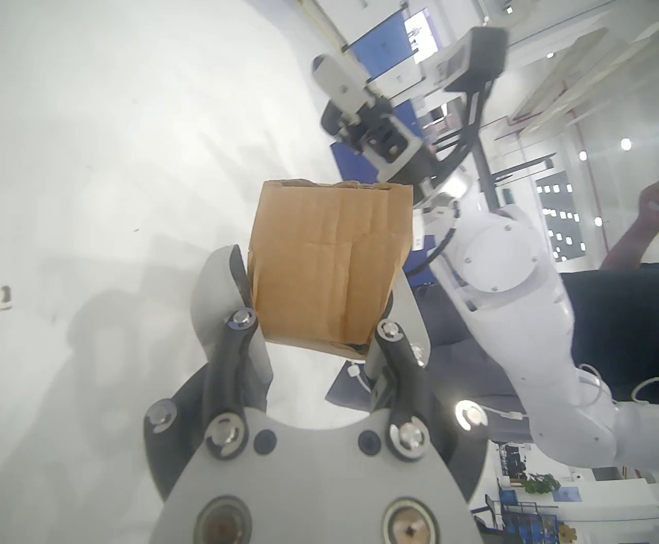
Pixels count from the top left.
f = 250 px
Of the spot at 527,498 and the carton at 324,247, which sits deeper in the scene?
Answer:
the spot at 527,498
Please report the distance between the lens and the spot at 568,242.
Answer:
approx. 4.75 meters
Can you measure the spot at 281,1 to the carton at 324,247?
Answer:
approx. 3.59 meters
